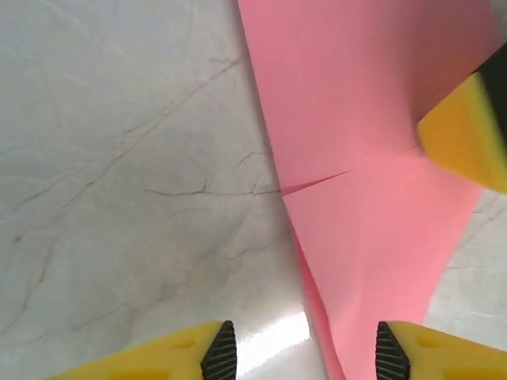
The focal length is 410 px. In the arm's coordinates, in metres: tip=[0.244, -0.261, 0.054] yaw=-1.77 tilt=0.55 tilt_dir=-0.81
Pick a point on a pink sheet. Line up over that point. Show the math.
Pink sheet: pixel (365, 25)
Spot straight below the gripper: (263, 296)
Error right in the image ≈ 0.034 m
Error up in the image ≈ 0.088 m
Image right, in the arm's axes = (cos(yaw), sin(yaw)) = (cos(-1.77), sin(-1.77)) = (-0.198, -0.980)
Image up, in the arm's axes = (-sin(yaw), cos(yaw)) = (0.980, -0.198)
Move = error right · image right + error up · image up = 0.034 · (-0.198, -0.980) + 0.088 · (0.980, -0.198) = (0.080, -0.051) m
Goal = tip + move = (0.244, -0.261) + (0.080, -0.051) = (0.324, -0.312) m
Length of the move = √(0.080² + (-0.051)²) = 0.095 m
Lined up before moving (within 0.02 m)? 0.095 ≥ 0.02, so no
